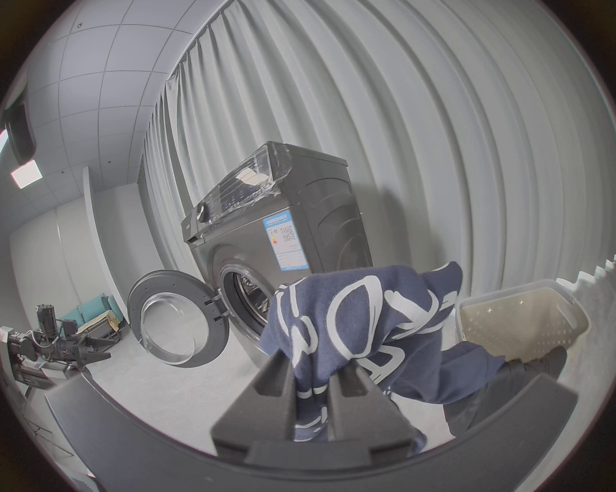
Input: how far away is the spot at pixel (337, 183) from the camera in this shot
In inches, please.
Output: 18.0 in
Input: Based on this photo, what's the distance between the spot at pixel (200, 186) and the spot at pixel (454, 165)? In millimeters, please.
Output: 1724 mm
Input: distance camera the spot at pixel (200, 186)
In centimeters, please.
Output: 126.6 cm
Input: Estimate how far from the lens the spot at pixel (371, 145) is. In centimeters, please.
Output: 65.4 cm
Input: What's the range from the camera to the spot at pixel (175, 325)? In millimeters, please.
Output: 520 mm
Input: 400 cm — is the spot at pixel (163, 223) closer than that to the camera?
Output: yes
